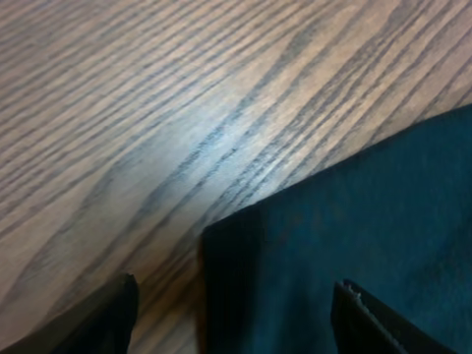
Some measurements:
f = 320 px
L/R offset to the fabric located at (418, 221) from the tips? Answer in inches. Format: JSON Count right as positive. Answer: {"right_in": 3.1}
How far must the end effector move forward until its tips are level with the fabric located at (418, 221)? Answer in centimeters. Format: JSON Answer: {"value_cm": 4.2}
